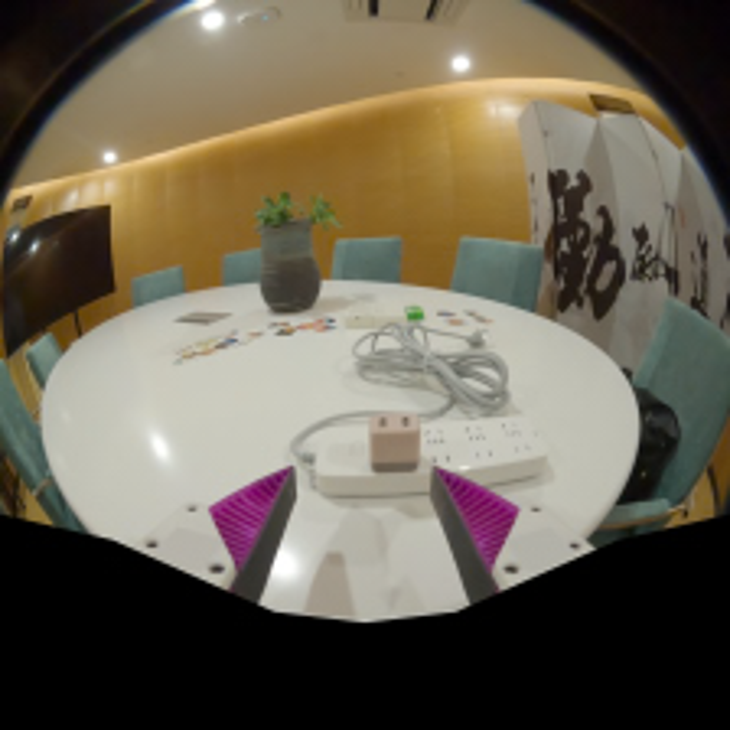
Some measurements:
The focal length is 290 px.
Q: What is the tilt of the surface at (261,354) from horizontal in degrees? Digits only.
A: 0
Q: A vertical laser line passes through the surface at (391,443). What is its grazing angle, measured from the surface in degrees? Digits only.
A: 7
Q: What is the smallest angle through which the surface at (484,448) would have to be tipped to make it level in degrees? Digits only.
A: 0
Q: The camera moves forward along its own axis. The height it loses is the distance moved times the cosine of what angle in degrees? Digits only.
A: 65
